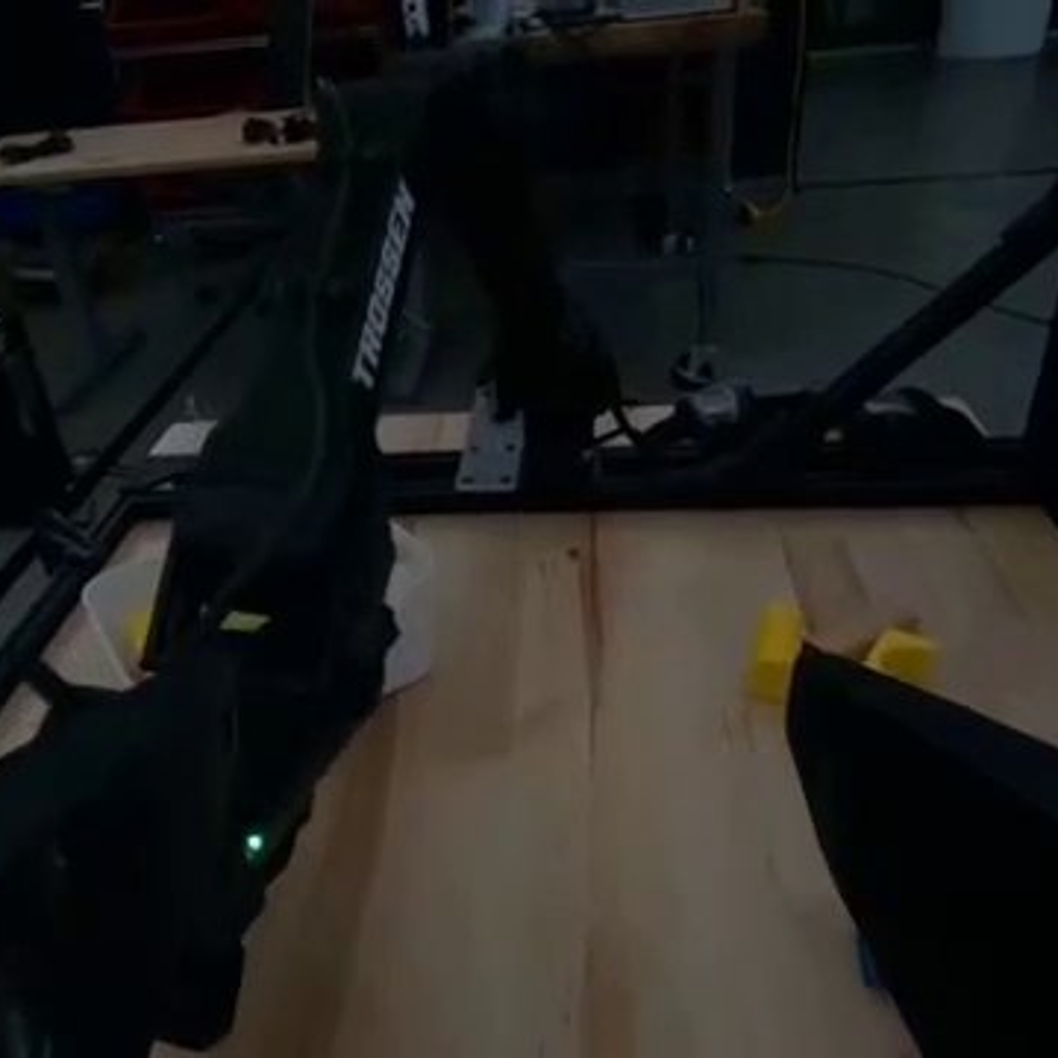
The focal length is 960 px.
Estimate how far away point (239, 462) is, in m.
0.350
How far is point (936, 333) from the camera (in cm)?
66.1
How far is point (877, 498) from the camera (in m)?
0.728
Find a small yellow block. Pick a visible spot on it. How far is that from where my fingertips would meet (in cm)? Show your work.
Where the fingertips would meet: pixel (524, 705), depth ≈ 11.0 cm
Small yellow block: pixel (777, 633), depth ≈ 57.8 cm
Forward = object depth - fingertip depth = 57.8 - 11.0 = 46.8 cm
Right of the fingertips ≈ 19.7 cm
Down from the fingertips ≈ 3.9 cm
Straight-line distance = sqrt(forward^2 + right^2 + down^2) = sqrt(46.8^2 + 19.7^2 + 3.9^2) = 50.9 cm
